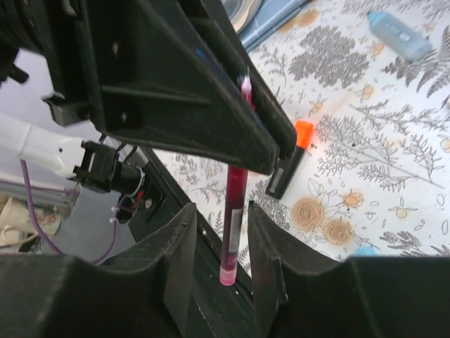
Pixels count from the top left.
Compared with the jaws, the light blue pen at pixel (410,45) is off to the right.
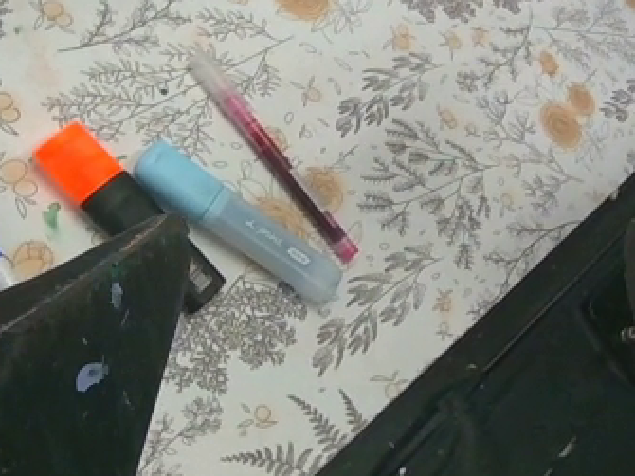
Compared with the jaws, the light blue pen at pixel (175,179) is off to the left.
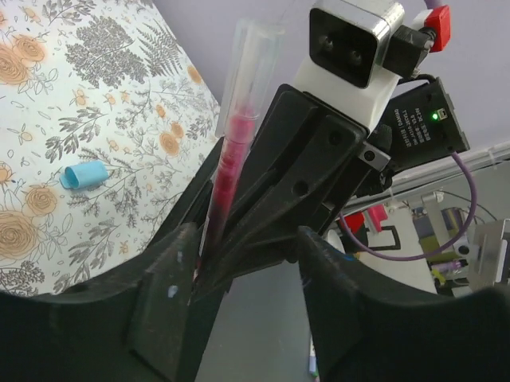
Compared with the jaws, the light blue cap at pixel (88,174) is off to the left.
